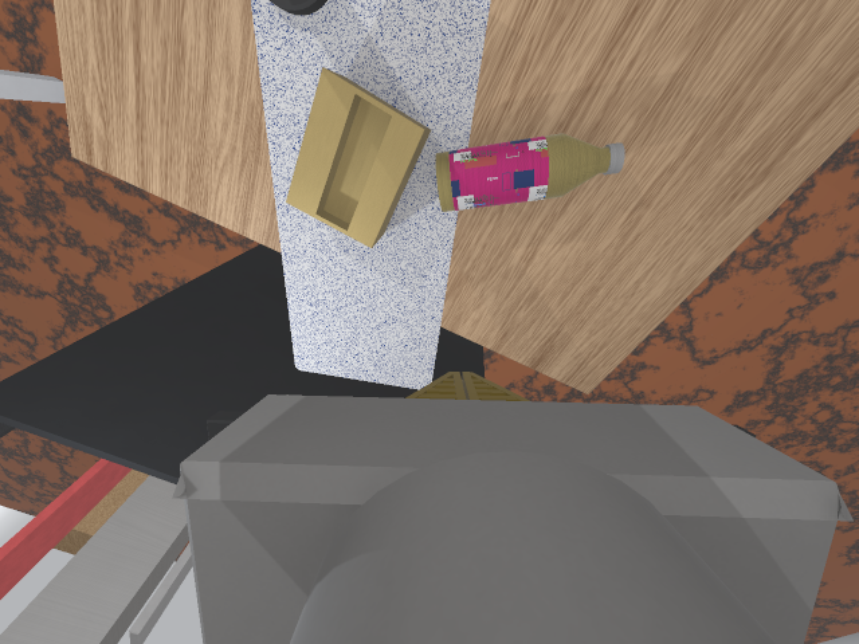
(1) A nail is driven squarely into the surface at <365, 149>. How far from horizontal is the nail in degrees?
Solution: Approximately 90°.
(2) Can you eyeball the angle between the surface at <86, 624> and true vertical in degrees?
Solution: Approximately 0°.
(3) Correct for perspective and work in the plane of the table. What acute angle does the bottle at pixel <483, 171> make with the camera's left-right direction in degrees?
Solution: Approximately 8°.
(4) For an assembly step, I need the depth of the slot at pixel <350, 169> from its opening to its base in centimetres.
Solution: Approximately 2.4 centimeters.
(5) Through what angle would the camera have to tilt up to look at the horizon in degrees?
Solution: Approximately 59°.
